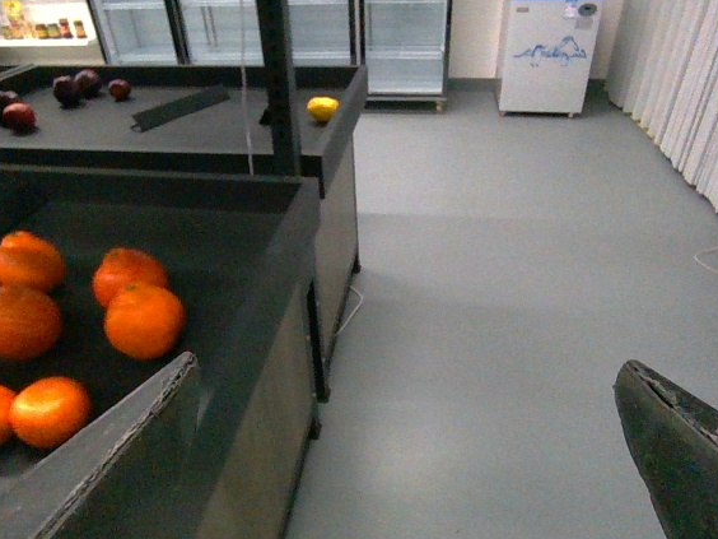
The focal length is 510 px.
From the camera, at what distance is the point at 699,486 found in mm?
78

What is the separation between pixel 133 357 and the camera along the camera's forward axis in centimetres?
64.7

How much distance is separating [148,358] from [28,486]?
62.4 cm

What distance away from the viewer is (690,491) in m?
0.080

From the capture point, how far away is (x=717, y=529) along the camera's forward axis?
0.075m

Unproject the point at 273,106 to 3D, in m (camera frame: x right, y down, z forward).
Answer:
(-0.150, -0.286, 0.885)

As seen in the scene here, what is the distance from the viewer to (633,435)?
0.308ft

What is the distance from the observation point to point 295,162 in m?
0.931

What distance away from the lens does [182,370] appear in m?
0.093

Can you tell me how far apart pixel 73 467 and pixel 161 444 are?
16 millimetres

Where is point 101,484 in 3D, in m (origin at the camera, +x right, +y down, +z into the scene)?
(-0.035, 0.029, 0.069)

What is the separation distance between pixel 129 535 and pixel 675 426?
0.089m

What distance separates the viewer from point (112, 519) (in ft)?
0.239

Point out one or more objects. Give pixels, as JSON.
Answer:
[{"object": "lemon", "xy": [323, 108]}]

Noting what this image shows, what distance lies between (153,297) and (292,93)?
43.2 centimetres
